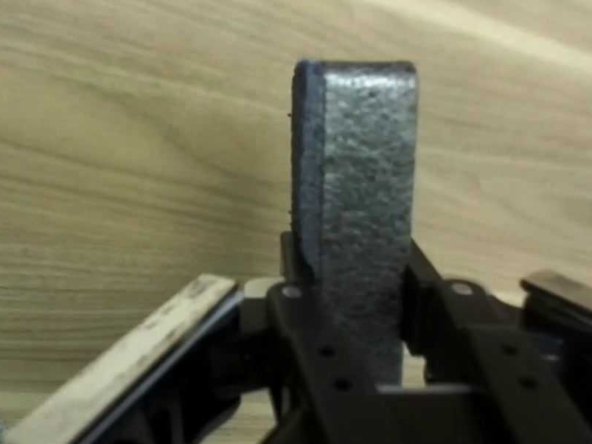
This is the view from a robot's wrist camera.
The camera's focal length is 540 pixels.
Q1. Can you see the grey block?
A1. Yes

